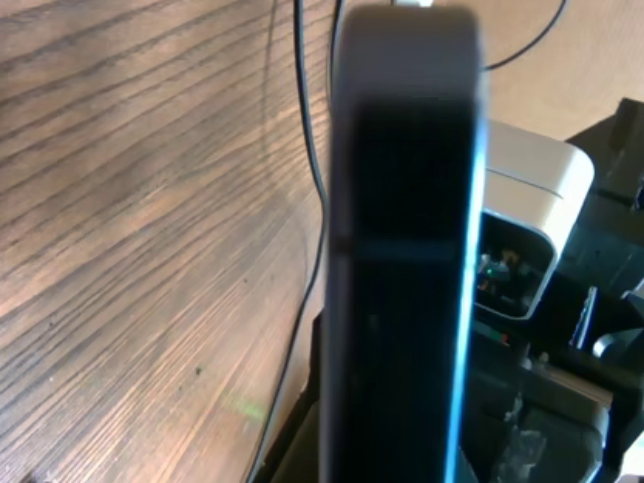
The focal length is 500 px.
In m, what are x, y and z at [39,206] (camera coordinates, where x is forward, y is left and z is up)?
(0.148, 0.080, 0.010)

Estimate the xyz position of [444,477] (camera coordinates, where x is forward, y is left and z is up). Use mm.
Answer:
(49, -12, -24)

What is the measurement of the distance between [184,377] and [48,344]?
0.113m

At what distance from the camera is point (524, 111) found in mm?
811

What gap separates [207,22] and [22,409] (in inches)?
5.97

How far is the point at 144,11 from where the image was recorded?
16.4cm

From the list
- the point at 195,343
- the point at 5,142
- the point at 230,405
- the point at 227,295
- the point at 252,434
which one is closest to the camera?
the point at 5,142

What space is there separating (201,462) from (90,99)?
26.4cm

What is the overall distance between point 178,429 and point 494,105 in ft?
2.403

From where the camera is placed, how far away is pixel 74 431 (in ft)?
0.641

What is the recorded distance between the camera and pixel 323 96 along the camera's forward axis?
1.147 feet

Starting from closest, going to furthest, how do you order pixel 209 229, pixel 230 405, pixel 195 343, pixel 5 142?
pixel 5 142, pixel 209 229, pixel 195 343, pixel 230 405

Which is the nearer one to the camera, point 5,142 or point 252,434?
point 5,142

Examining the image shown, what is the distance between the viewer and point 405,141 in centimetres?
4.2

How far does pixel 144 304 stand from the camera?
21.5 centimetres

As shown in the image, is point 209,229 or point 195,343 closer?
point 209,229

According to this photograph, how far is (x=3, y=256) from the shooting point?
0.465 ft

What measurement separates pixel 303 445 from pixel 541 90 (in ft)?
2.775

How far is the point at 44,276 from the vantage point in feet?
0.518

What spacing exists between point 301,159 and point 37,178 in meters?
0.215

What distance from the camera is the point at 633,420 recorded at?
137 mm

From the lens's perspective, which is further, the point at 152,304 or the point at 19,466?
the point at 152,304

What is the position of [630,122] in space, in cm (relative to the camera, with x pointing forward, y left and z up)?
(16.6, -10.6, 4.1)
